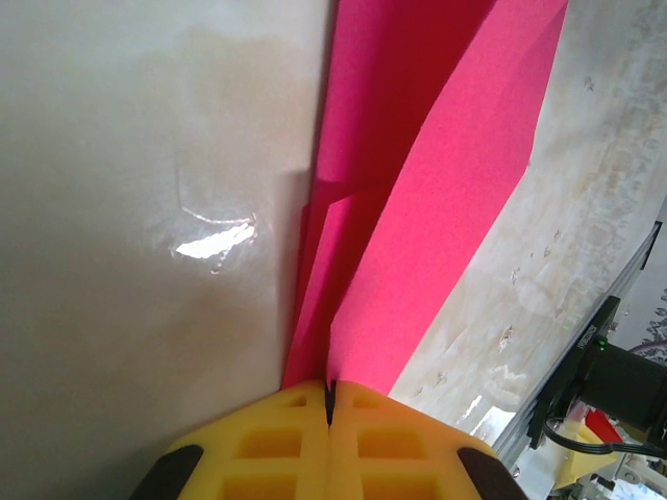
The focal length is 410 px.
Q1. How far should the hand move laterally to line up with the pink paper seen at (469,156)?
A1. With respect to the gripper tips, the lateral displacement of the pink paper seen at (469,156) is 3.5 cm to the right.

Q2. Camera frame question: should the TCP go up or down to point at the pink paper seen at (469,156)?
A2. In the wrist camera frame, the gripper points at the pink paper seen at (469,156) by going up.

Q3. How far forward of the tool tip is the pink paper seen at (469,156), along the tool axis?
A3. The pink paper seen at (469,156) lies ahead of the gripper tips, along the gripper axis, by 3.4 cm.

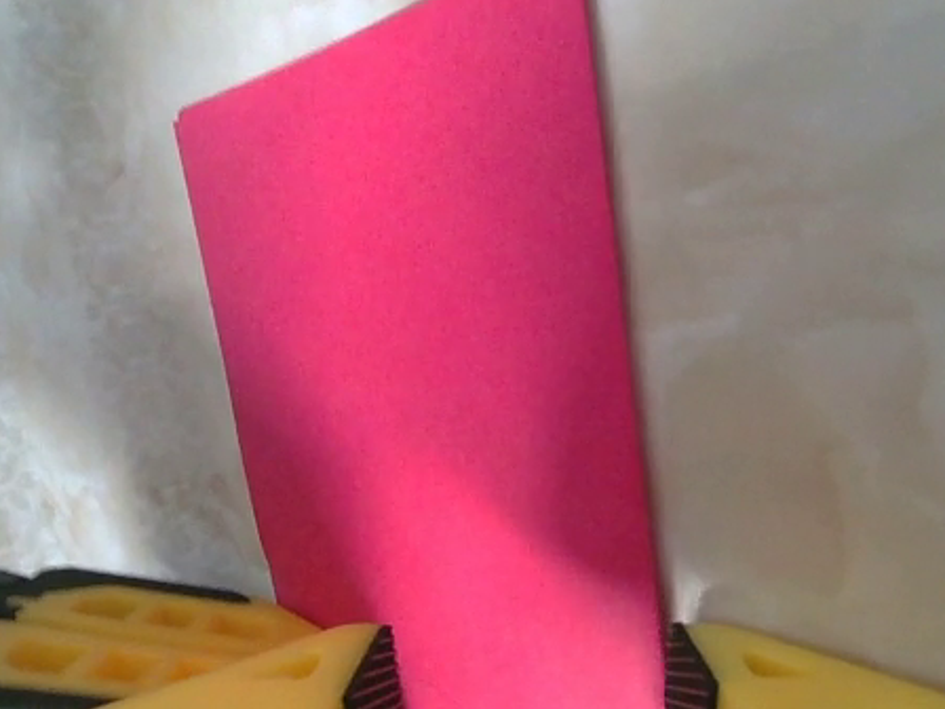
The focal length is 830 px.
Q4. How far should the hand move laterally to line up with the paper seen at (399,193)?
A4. With respect to the gripper tips, the lateral displacement of the paper seen at (399,193) is 1.8 cm to the left.

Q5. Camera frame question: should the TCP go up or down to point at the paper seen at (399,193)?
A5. In the wrist camera frame, the gripper points at the paper seen at (399,193) by going up.

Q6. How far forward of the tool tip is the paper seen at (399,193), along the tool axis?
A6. The paper seen at (399,193) lies ahead of the gripper tips, along the gripper axis, by 4.0 cm.

